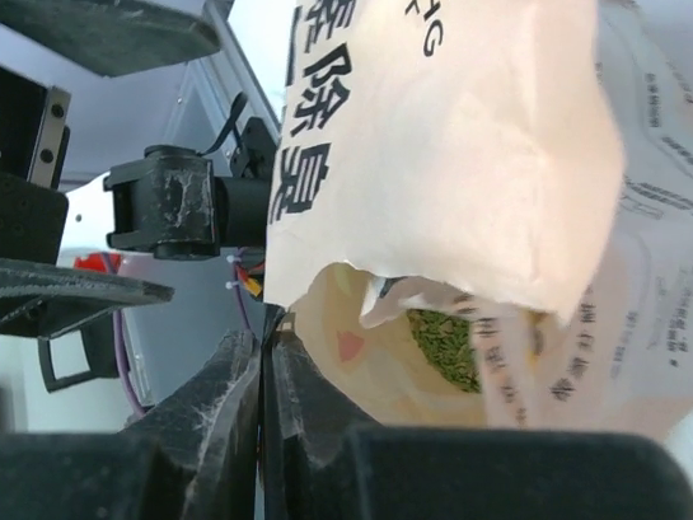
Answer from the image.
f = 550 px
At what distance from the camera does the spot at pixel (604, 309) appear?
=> Approx. 161 millimeters
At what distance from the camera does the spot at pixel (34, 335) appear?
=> Approx. 201 millimeters
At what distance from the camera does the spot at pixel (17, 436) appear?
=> Approx. 31 millimeters
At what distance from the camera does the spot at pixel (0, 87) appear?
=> Approx. 203 millimeters
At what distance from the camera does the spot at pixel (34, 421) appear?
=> Approx. 2079 millimeters
